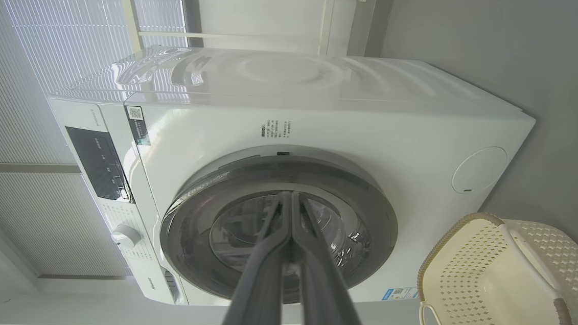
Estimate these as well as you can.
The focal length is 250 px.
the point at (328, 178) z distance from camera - 15.8 in
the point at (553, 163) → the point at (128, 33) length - 59.5 in
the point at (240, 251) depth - 21.5 in
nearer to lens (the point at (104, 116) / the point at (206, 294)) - The point at (104, 116)
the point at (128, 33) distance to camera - 44.2 in
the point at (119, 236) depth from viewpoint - 19.5 in
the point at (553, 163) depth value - 15.8 in
